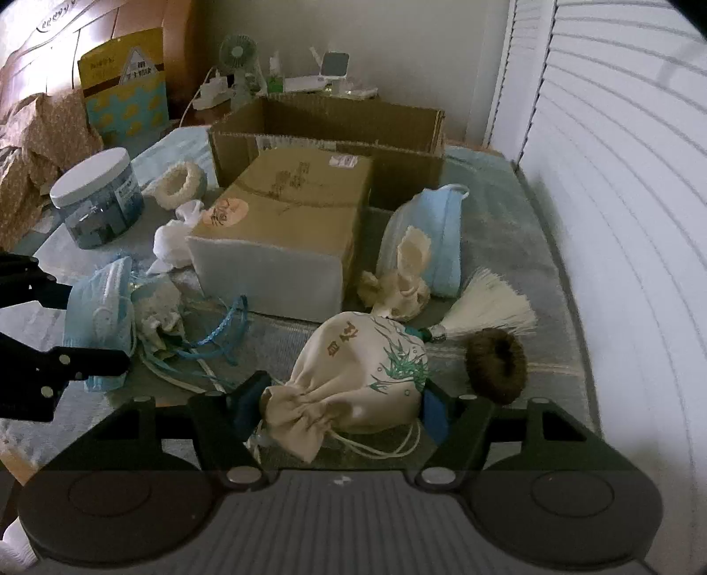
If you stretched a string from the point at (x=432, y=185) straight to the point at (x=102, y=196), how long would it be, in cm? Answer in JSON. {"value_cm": 30.4}
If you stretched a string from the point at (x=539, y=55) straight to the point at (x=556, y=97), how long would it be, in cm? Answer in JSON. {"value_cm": 10.2}
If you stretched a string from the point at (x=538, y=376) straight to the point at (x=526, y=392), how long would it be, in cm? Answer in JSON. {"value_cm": 1.7}
